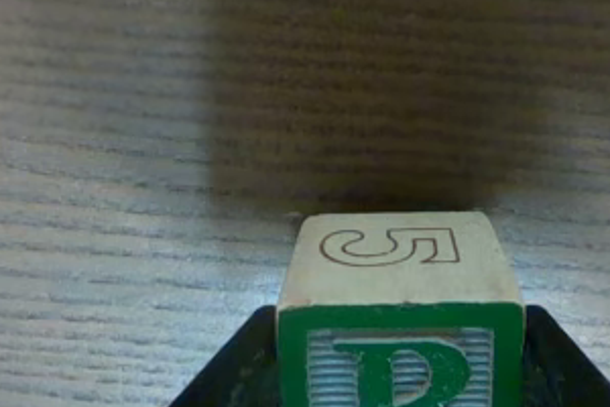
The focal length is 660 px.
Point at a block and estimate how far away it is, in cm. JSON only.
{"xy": [399, 308], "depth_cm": 7.6}
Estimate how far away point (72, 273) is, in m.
0.117
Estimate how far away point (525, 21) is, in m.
0.112
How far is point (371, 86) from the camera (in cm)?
11.3
